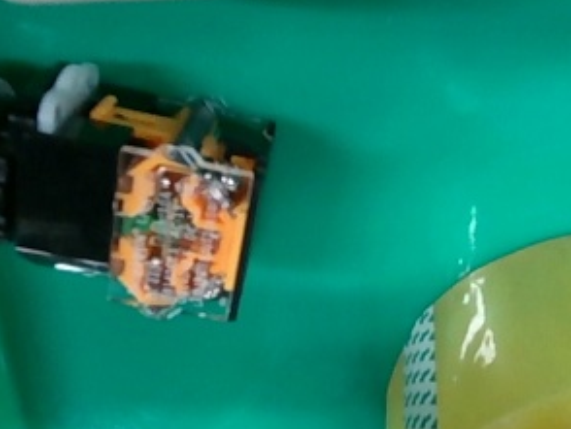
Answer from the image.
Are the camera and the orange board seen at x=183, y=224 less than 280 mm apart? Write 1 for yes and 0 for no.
1
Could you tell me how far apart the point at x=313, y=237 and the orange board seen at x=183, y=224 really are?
Around 40 mm.
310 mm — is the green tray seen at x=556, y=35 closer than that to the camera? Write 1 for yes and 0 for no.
1
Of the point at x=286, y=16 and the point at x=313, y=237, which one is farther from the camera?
The point at x=313, y=237.
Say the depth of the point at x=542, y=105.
Around 150 mm.
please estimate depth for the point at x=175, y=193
Around 139 mm.
